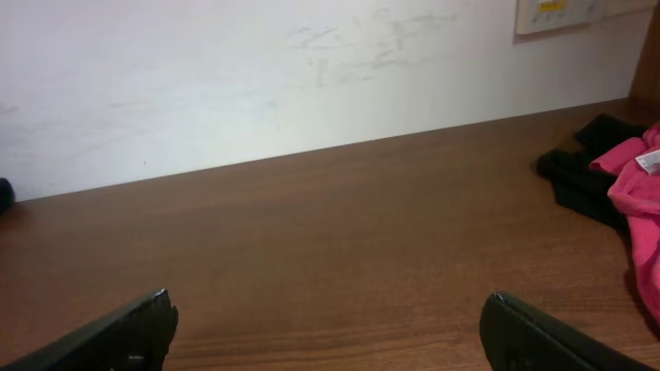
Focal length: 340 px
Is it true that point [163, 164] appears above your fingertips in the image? yes
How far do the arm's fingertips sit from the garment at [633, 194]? 39.4 centimetres
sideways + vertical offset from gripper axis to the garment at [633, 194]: 30.9 centimetres right and 7.7 centimetres down
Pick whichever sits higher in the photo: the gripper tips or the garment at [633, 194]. the garment at [633, 194]
